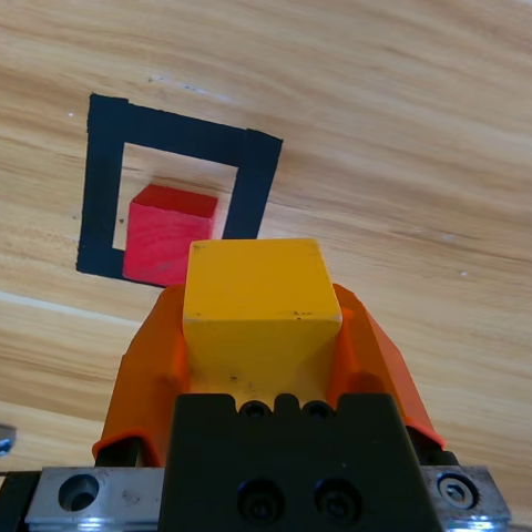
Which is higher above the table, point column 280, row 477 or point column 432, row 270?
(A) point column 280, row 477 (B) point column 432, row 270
A
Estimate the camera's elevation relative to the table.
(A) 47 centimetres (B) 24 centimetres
B
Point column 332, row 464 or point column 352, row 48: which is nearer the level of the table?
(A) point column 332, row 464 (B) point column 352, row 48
B
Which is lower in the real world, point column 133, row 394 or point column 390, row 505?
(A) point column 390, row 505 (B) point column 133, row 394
B
